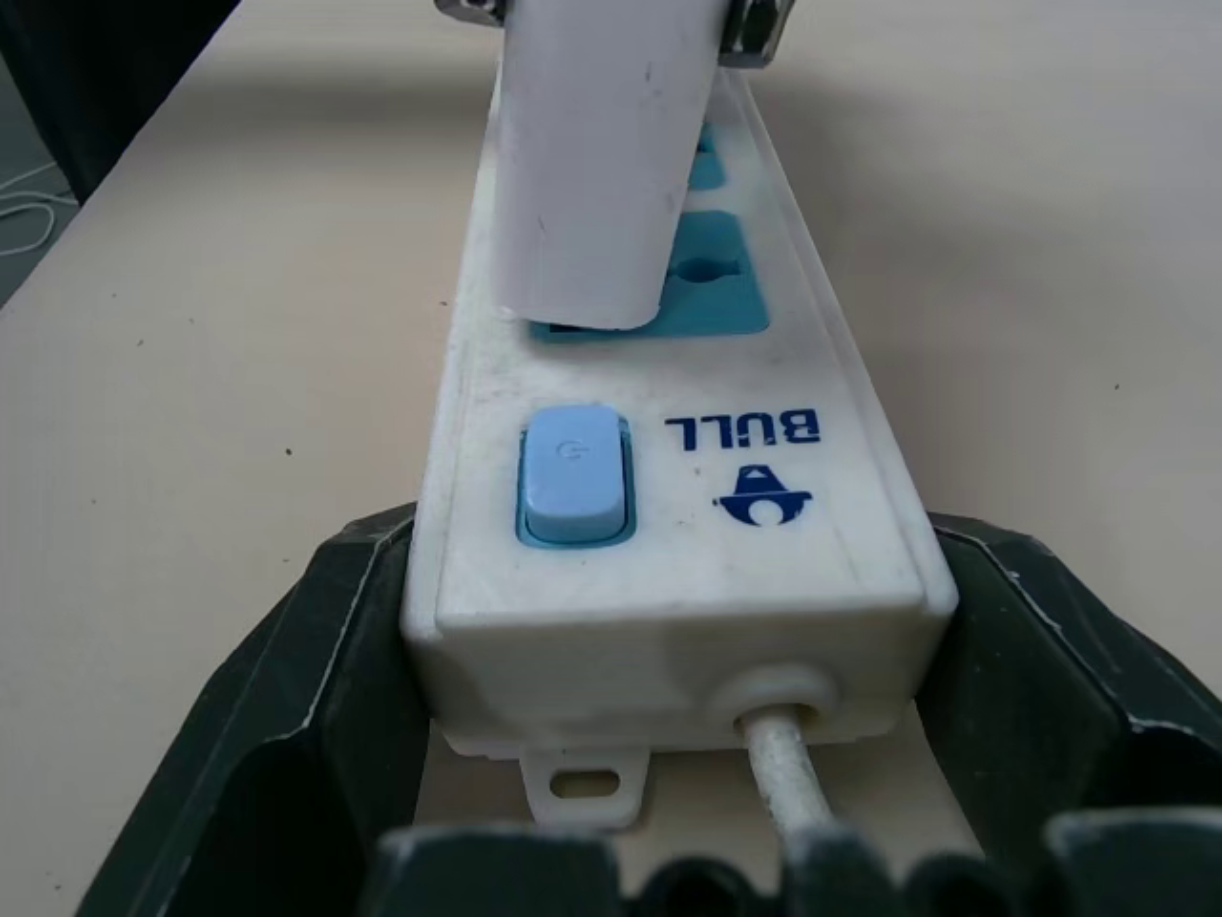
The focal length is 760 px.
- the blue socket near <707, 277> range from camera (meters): 0.11
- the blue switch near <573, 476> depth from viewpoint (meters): 0.08
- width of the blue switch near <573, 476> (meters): 0.01
